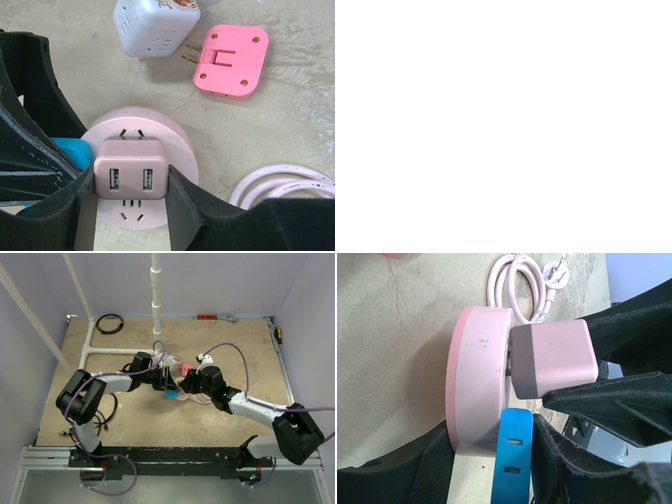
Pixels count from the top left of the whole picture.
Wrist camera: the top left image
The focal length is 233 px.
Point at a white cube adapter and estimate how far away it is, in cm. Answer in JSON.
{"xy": [156, 21], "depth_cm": 18.5}
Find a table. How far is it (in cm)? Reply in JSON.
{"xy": [305, 117], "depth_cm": 19.0}
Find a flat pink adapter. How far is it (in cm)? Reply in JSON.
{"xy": [230, 59], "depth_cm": 20.6}
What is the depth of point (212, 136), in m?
0.217
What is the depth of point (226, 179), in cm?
20.6
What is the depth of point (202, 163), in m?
0.216
